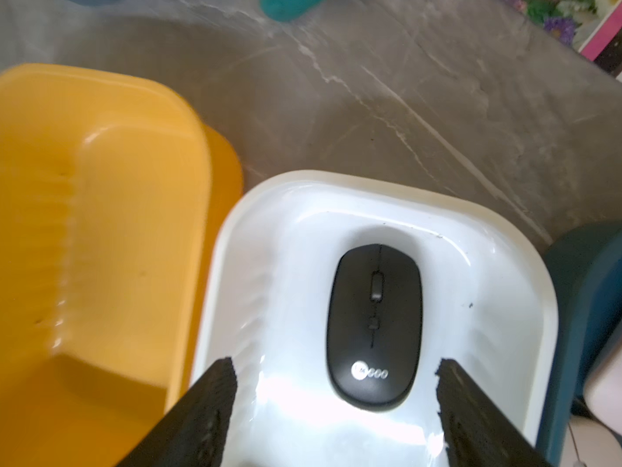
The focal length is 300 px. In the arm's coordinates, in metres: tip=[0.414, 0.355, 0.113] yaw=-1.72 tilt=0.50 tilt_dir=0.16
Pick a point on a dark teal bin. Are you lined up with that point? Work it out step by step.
Dark teal bin: pixel (601, 261)
Going straight down, the gripper lands at: (347, 304)
Error right in the image ≈ 0.106 m
Error up in the image ≈ 0.030 m
Image right, in the arm's axes = (cos(yaw), sin(yaw)) = (cos(-1.72), sin(-1.72)) = (-0.149, -0.989)
Image up, in the arm's axes = (-sin(yaw), cos(yaw)) = (0.989, -0.149)
Move = error right × image right + error up × image up = 0.106 × (-0.149, -0.989) + 0.030 × (0.989, -0.149) = (0.014, -0.109) m
Target = tip + move = (0.414, 0.355) + (0.014, -0.109) = (0.428, 0.246) m
Length of the move = √(0.014² + (-0.109)²) = 0.110 m
Lined up (within 0.02 m)? 0.110 ≥ 0.02, so no
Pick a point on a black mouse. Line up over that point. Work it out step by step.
Black mouse: pixel (374, 330)
Going straight down, the gripper lands at: (347, 304)
Error right in the image ≈ 0.015 m
Error up in the image ≈ -0.011 m
Image right, in the arm's axes = (cos(yaw), sin(yaw)) = (cos(-1.72), sin(-1.72)) = (-0.149, -0.989)
Image up, in the arm's axes = (-sin(yaw), cos(yaw)) = (0.989, -0.149)
Move = error right × image right + error up × image up = 0.015 × (-0.149, -0.989) + (-0.011) × (0.989, -0.149) = (-0.013, -0.013) m
Target = tip + move = (0.414, 0.355) + (-0.013, -0.013) = (0.401, 0.342) m
Length of the move = √((-0.013)² + (-0.013)²) = 0.018 m
Lined up already (within 0.02 m)? 0.018 < 0.02, so yes
